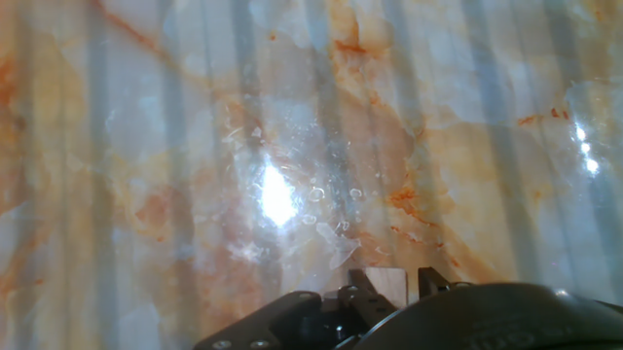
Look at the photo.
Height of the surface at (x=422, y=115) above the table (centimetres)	0.0
